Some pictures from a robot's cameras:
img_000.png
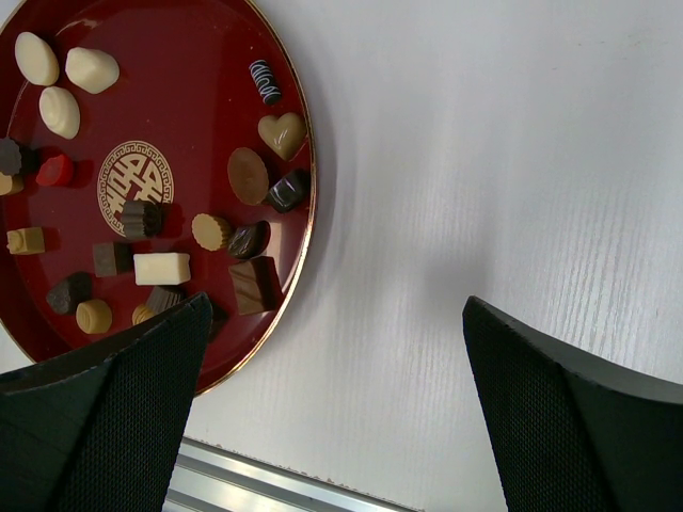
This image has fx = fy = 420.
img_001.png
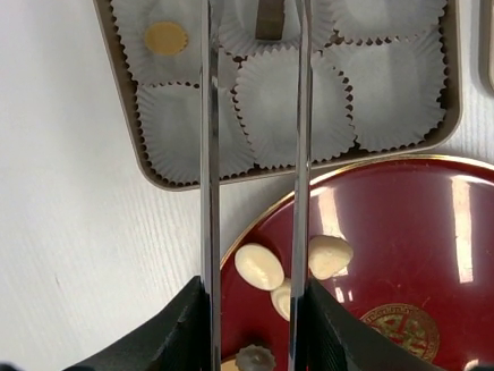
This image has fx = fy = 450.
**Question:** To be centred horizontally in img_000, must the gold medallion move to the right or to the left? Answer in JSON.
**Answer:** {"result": "right"}

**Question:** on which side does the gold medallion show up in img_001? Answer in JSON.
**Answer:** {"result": "right"}

